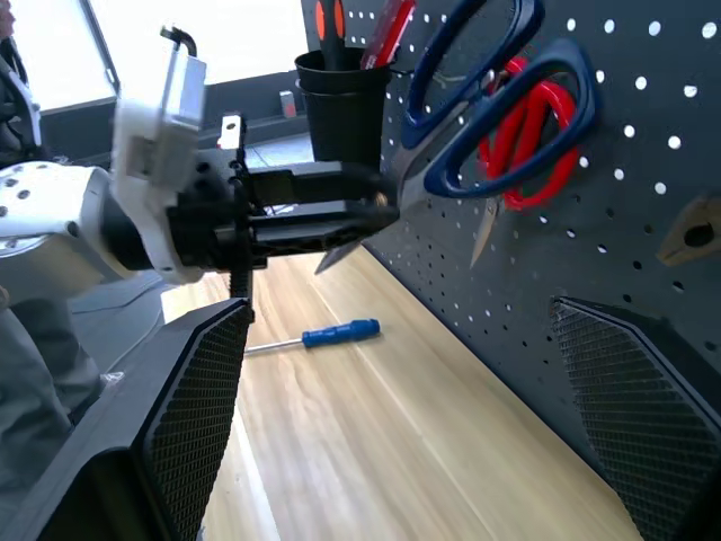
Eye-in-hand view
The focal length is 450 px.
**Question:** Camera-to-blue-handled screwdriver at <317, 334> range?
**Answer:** 495mm.

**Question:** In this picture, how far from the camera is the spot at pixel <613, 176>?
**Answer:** 240mm.

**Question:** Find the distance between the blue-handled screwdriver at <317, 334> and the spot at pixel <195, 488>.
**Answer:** 426mm.

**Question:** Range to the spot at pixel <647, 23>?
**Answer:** 197mm.

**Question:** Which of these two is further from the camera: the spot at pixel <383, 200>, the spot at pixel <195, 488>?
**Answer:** The spot at pixel <383, 200>.

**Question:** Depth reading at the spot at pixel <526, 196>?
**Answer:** 279mm.

